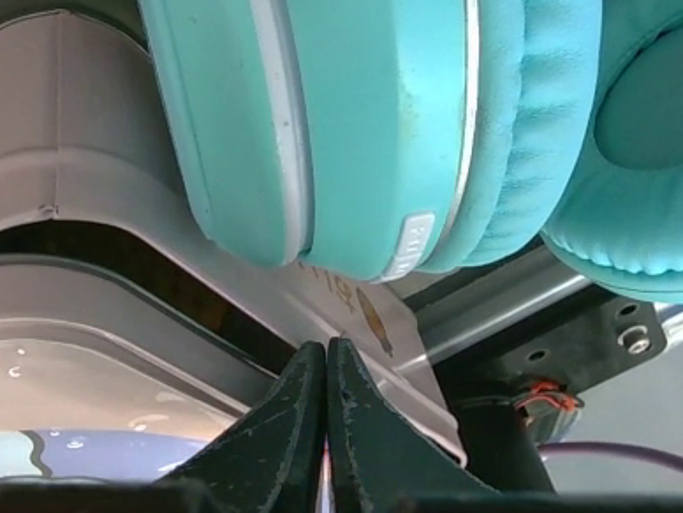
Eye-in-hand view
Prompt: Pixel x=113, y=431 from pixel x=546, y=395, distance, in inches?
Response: 8.8 in

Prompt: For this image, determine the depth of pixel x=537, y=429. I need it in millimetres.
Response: 338 mm

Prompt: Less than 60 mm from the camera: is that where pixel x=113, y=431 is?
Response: no

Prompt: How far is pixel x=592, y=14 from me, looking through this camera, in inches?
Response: 3.2 in

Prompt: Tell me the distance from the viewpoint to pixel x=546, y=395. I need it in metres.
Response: 0.310 m

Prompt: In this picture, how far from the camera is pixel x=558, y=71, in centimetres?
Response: 8.2 cm

